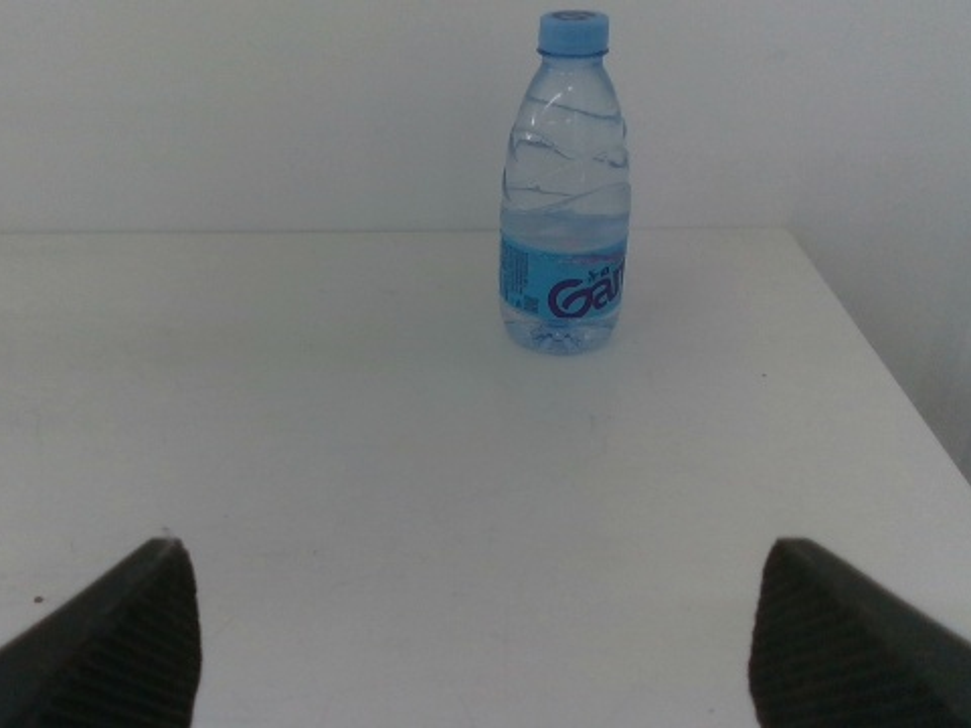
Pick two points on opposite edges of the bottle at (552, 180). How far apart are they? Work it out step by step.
Actual size: about 6.0 cm
Opposite edges: (505, 178), (628, 185)
Apparent size = sqrt((628 - 505)^2 + (185 - 178)^2) = 123 px
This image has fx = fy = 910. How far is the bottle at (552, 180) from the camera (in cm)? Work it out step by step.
Distance from the camera = focal length * actual size / apparent size = 910 * 6.0 / 123 = 44.4 cm
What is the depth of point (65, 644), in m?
0.088
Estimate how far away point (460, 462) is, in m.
0.405
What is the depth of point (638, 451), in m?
0.408
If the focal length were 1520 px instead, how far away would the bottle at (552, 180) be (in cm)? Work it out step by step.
Distance from the camera = focal length * actual size / apparent size = 1520 * 6.0 / 123 = 74.1 cm
